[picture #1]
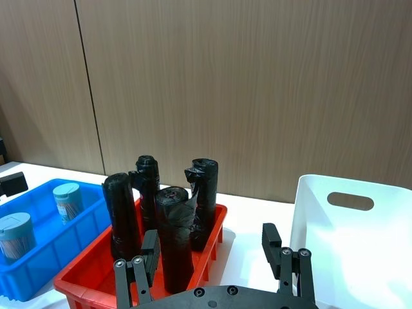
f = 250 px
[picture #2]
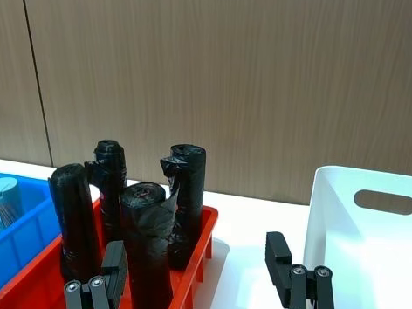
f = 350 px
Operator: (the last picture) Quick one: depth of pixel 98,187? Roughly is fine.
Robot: about 458 mm
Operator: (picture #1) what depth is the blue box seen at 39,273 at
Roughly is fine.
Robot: about 383 mm
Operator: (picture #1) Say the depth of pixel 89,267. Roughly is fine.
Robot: about 369 mm
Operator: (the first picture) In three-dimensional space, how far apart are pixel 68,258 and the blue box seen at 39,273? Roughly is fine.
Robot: about 52 mm
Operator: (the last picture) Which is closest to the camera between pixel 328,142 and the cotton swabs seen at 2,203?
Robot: the cotton swabs seen at 2,203
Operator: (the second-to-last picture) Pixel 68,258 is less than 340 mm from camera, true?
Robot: no
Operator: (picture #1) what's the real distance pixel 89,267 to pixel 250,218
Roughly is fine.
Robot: about 332 mm
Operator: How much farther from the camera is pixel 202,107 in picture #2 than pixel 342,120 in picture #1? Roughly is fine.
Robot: 93 mm
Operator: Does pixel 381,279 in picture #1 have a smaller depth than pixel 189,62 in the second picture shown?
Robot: yes
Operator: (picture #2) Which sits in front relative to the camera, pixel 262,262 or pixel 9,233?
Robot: pixel 9,233
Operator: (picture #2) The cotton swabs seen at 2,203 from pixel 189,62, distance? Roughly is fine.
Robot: about 365 mm
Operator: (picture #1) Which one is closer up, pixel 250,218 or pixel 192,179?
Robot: pixel 192,179
